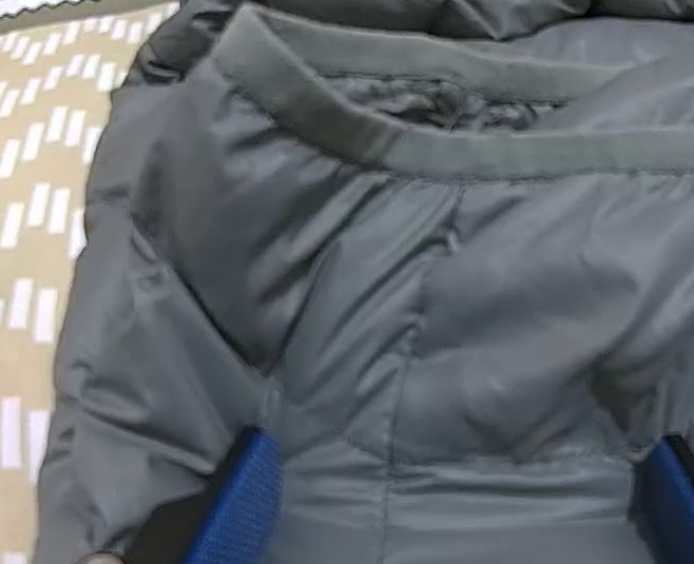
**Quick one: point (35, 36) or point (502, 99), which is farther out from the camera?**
point (35, 36)

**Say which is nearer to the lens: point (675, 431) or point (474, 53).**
point (675, 431)

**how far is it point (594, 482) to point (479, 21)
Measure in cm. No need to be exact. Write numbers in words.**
twelve centimetres

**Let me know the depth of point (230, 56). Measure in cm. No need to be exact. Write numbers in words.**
twelve centimetres

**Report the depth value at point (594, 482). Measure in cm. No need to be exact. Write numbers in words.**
eleven centimetres

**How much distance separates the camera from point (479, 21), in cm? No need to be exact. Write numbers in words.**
seventeen centimetres

